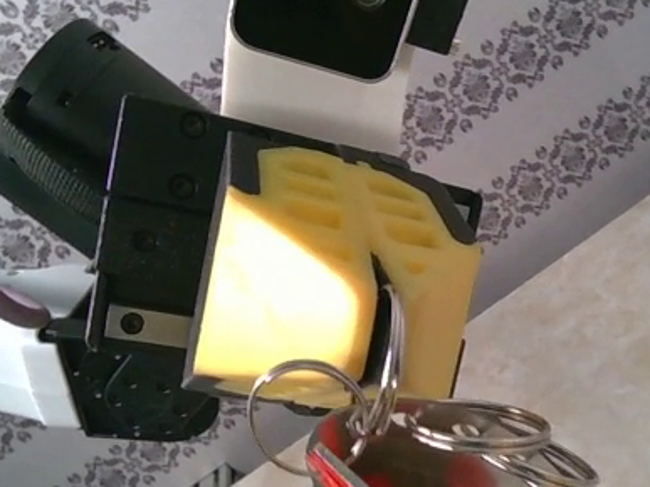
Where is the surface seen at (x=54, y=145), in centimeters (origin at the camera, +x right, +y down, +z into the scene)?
(-9.2, -3.3, 24.1)

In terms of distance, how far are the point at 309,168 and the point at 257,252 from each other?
0.035 meters

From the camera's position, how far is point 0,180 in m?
0.261

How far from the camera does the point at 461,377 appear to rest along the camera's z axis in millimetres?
655

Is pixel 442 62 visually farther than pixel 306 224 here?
Yes

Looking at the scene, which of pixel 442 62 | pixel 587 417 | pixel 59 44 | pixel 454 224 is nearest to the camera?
pixel 454 224

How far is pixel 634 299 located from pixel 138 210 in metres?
0.540

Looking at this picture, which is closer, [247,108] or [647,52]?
[247,108]

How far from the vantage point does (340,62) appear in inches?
6.79

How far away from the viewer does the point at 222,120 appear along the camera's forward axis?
171 millimetres

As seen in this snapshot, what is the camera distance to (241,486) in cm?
73.7

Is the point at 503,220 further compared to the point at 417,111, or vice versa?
the point at 503,220

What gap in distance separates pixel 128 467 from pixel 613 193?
0.660m

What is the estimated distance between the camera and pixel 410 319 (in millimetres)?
105

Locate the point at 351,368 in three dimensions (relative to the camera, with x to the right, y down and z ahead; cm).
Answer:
(0.4, 2.0, 10.4)

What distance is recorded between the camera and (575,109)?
73.0cm

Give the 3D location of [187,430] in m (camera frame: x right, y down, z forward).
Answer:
(-0.058, 0.080, 0.283)

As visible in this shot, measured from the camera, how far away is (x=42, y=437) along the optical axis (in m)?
0.756

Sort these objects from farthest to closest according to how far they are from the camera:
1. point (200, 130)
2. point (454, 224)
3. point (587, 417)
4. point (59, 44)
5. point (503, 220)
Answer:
point (503, 220), point (587, 417), point (59, 44), point (200, 130), point (454, 224)

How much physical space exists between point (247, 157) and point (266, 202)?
2.2cm

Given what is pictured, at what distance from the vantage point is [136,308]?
0.181m

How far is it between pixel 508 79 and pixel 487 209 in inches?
5.60

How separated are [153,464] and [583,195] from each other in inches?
23.64
